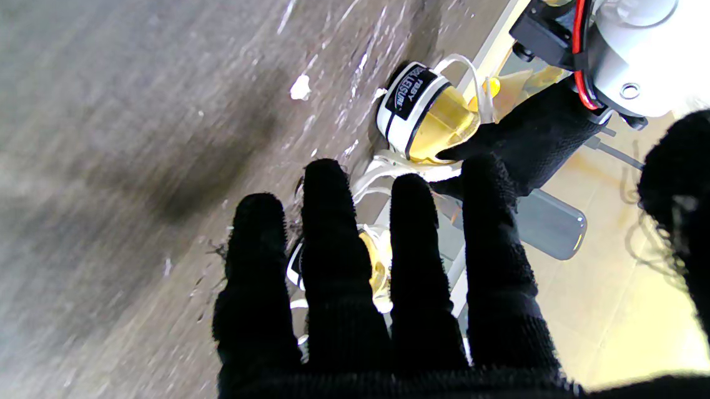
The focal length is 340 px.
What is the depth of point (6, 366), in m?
0.086
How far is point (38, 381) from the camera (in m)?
0.098
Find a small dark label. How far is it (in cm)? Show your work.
Position in the image: (417, 79)
Opposite edges: (394, 113), (426, 67)
Apparent size = √((426 - 394)² + (113 - 67)²) = 56 px
True size ≈ 4.1 cm
Distance from the camera = focal length · true size / apparent size = 340 · 4.1 / 56 = 24.9 cm
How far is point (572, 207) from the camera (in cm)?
54.5
